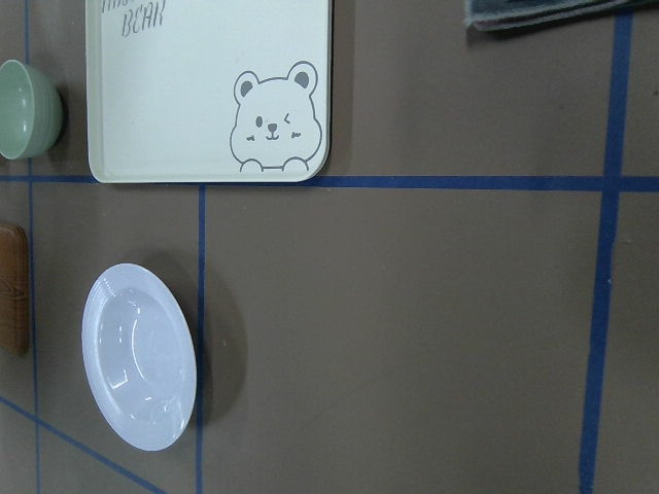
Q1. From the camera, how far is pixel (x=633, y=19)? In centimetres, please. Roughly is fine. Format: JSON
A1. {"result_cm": 30}

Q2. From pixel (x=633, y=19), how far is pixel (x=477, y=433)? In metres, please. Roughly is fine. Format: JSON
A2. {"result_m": 0.31}

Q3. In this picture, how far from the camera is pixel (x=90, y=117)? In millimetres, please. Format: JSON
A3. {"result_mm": 621}

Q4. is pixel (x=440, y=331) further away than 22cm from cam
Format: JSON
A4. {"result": true}

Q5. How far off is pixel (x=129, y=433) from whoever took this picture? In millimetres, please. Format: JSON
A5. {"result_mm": 577}

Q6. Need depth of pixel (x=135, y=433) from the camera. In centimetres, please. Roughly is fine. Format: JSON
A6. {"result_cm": 57}

